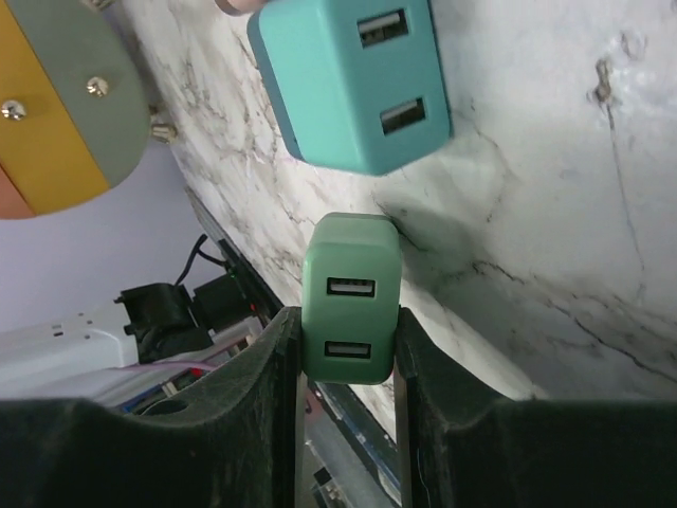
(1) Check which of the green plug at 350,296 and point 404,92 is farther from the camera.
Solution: green plug at 350,296
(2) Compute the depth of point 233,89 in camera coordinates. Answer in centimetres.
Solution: 26.1
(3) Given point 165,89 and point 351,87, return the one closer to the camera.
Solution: point 351,87
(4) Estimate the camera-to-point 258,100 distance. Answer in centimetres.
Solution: 23.0
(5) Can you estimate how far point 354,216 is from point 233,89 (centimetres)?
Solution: 15.5
